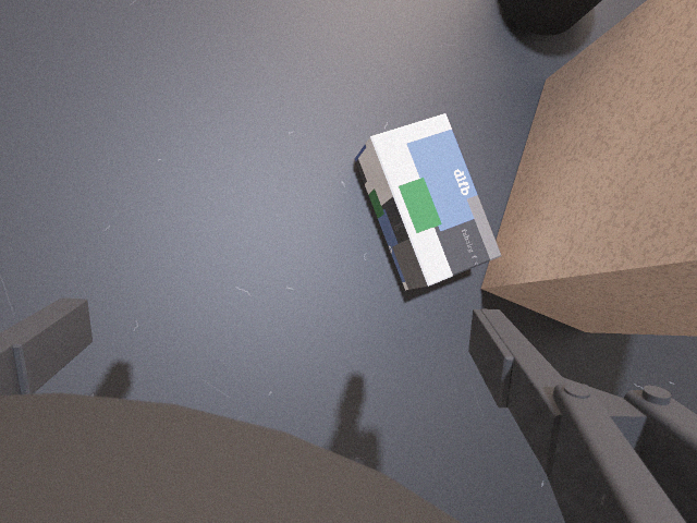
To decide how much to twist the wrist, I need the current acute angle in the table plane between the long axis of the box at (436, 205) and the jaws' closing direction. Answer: 67°.
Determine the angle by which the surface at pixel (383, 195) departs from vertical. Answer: 0°.
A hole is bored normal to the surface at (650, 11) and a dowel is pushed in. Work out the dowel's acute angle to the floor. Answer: 0°.
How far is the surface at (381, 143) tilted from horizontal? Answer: 1°.
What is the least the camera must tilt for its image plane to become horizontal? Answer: 14°.
